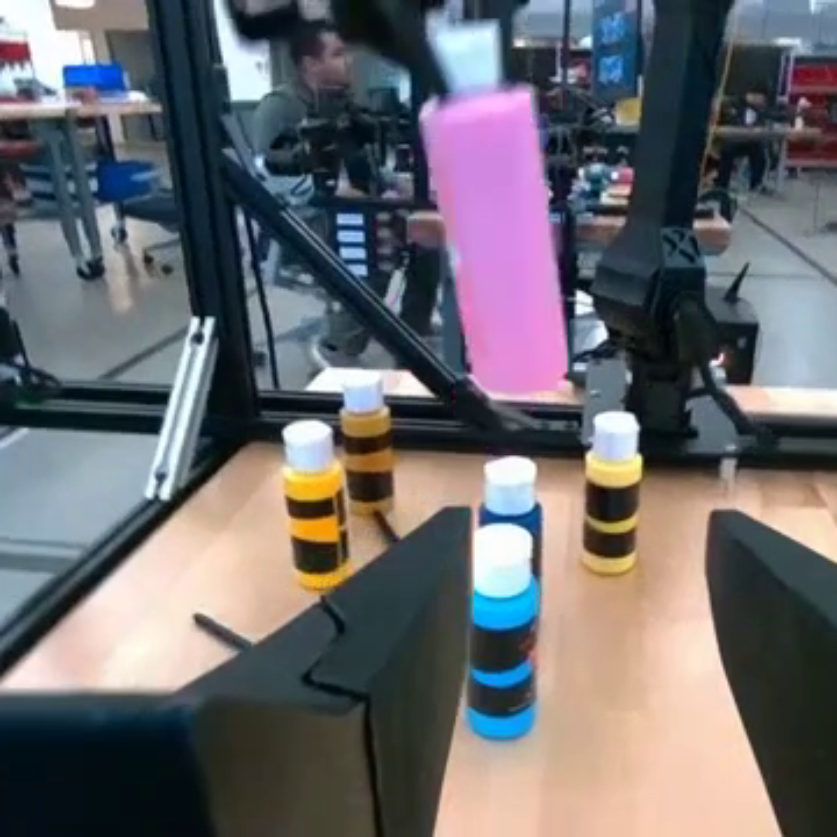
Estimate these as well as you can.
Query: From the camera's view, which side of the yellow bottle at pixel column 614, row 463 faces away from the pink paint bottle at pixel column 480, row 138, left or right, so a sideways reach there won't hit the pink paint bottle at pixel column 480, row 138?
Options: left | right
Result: right
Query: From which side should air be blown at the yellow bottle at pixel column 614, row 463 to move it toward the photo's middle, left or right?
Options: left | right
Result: right
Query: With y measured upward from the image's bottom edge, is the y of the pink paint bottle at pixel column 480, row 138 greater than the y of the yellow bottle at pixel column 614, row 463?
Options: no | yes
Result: yes
